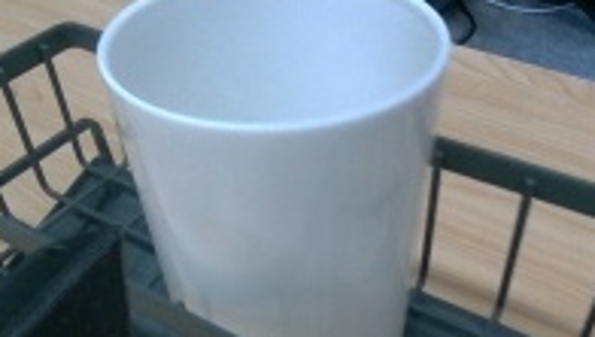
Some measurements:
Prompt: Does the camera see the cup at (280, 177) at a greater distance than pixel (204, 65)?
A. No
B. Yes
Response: A

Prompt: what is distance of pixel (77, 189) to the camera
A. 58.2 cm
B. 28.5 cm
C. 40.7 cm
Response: B

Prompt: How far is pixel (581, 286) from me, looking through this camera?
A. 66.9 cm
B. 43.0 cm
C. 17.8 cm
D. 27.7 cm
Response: D

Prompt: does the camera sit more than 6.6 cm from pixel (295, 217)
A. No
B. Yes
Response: B

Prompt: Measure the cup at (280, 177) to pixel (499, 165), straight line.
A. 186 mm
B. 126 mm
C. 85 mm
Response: C

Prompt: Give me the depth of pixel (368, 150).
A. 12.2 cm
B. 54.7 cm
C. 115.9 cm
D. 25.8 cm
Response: A

